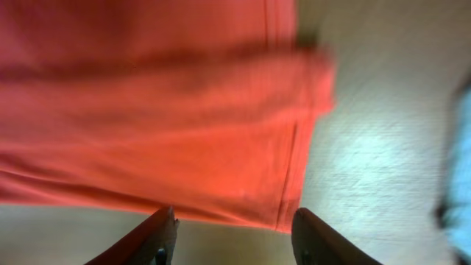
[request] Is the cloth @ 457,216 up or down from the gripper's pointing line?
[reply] down
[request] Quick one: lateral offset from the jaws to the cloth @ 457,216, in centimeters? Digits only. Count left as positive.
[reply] -17.0
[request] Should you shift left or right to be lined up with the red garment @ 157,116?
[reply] left
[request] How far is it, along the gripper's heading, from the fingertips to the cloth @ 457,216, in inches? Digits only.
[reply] 2.6
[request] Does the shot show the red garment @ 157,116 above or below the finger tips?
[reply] above
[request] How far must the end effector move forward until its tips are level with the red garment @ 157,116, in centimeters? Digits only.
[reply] 9.7
